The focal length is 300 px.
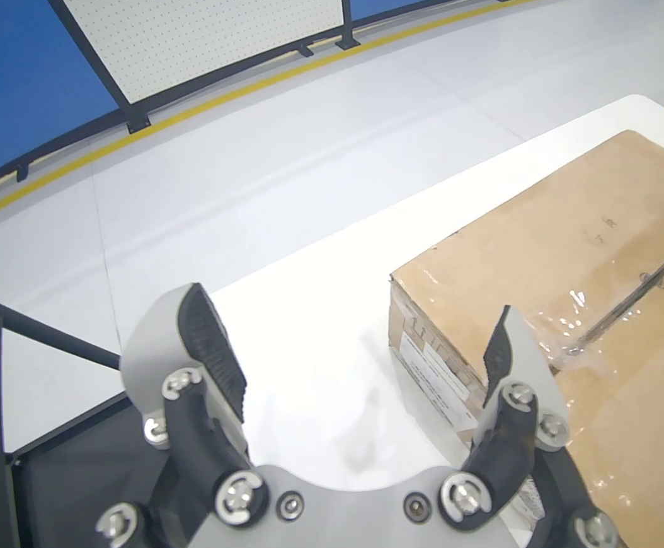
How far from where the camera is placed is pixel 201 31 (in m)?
1.776

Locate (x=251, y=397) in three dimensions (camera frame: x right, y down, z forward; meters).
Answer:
(-0.097, 0.148, 0.357)

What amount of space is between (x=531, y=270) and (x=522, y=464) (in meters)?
0.184

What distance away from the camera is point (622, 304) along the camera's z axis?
0.598 ft

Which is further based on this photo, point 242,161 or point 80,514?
point 242,161

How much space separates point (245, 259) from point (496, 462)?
1306 mm

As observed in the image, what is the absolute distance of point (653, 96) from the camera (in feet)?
5.006

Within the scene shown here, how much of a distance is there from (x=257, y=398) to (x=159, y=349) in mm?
304

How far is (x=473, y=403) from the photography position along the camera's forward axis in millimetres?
213

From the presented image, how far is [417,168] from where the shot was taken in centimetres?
143.4

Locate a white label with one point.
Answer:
[438, 379]

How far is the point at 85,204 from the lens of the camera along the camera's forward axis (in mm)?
1644

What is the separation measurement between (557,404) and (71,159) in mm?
2537

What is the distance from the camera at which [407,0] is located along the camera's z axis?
2.097m

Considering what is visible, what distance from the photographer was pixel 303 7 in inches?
74.45

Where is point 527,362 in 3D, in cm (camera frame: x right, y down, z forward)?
(6.3, 2.8, 9.0)

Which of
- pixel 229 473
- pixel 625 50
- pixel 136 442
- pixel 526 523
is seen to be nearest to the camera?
pixel 229 473

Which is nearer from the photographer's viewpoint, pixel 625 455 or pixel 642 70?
pixel 625 455
